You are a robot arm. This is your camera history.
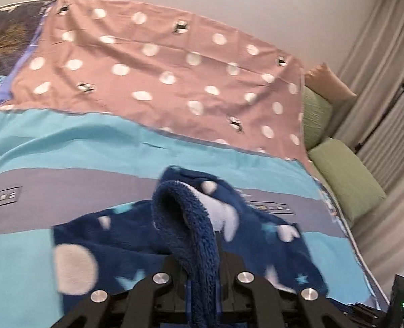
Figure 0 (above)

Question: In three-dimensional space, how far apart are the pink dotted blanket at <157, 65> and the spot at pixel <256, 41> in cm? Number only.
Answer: 58.2

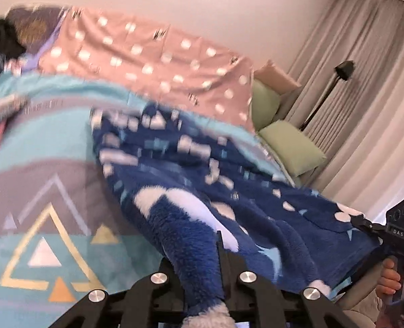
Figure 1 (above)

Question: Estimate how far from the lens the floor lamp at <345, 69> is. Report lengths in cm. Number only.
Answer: 105.3

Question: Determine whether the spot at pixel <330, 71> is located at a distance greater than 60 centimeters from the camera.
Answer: yes

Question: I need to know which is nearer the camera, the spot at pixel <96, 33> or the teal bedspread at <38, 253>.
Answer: teal bedspread at <38, 253>

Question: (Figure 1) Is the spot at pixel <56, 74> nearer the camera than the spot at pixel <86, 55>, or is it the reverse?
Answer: spot at pixel <56, 74>

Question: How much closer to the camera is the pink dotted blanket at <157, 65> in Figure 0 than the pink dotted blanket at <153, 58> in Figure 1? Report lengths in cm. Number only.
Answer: 36.3

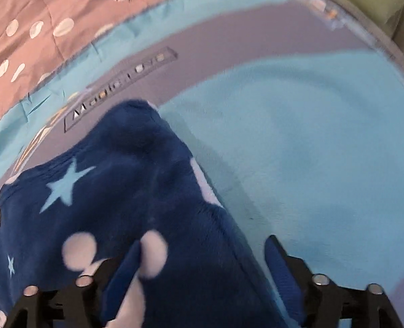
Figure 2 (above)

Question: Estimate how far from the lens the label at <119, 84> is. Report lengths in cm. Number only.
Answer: 21.0

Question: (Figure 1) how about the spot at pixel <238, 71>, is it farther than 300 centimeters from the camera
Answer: no

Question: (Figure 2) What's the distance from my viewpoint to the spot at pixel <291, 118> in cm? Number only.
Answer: 15.2

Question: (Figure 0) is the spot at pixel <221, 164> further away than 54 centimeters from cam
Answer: yes

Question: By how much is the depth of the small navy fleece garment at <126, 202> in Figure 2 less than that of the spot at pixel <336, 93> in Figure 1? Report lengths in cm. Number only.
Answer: 116.2

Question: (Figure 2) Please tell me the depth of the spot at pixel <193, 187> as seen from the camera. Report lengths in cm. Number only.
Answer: 12.4

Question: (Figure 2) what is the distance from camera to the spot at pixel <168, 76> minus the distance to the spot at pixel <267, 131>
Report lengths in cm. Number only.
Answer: 4.2

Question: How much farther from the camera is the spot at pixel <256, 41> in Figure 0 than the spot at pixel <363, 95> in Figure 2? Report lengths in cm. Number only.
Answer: 80.6

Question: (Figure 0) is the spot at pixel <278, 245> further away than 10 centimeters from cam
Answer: yes

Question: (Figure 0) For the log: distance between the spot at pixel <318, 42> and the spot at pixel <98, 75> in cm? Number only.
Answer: 134.6

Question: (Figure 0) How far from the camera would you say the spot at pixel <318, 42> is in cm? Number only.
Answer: 107.6

